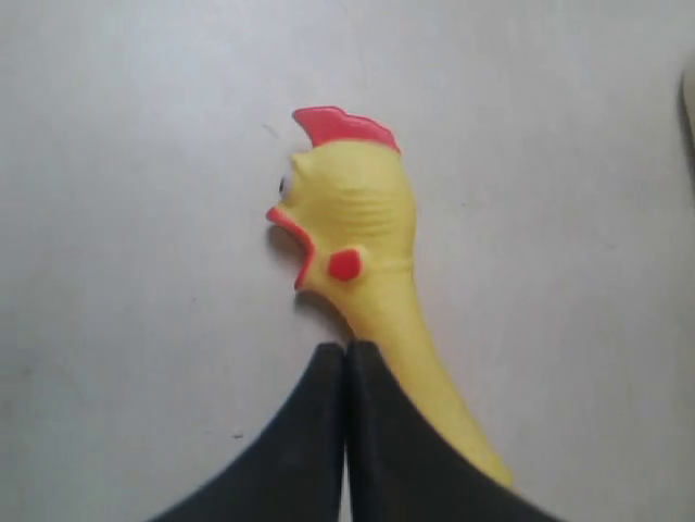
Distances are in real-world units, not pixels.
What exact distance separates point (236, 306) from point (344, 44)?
133 mm

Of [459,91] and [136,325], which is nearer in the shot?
[136,325]

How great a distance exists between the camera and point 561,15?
0.933 feet

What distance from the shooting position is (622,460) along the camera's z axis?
9.01 inches

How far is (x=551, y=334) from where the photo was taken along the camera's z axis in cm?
23.7

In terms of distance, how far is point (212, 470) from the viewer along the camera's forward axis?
19.7 cm

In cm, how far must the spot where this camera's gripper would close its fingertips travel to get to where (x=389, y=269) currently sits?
8.6

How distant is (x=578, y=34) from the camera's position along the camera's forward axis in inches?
11.16

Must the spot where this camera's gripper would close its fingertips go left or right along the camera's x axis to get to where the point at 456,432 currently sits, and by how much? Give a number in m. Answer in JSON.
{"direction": "right", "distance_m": 0.039}

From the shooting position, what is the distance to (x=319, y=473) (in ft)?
0.227

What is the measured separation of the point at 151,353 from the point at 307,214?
7.9 centimetres

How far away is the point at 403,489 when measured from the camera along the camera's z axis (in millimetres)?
64

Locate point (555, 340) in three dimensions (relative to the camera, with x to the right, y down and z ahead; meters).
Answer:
(0.092, 0.045, 0.237)

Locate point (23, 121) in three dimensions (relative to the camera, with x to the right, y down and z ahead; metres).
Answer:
(-0.129, -0.047, 0.217)

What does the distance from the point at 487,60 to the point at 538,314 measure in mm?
127

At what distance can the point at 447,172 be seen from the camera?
248mm

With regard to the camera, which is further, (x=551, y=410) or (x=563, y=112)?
(x=563, y=112)

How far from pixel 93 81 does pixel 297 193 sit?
101 mm

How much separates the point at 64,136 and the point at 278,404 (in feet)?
0.450

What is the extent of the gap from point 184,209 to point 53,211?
4.8 centimetres

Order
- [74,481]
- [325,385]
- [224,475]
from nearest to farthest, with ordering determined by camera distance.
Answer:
[224,475] < [325,385] < [74,481]

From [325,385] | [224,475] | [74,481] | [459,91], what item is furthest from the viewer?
[459,91]

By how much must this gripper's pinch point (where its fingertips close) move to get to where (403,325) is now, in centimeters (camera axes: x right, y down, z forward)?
(2.2, 0.0, 7.8)

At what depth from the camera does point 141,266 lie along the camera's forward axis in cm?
21.1

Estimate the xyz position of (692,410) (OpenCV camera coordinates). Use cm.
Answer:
(15.5, 7.7, 24.1)

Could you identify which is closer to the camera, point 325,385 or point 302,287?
point 325,385

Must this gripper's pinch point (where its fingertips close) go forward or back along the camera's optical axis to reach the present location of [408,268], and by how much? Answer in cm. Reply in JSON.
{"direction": "forward", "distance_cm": 8.8}
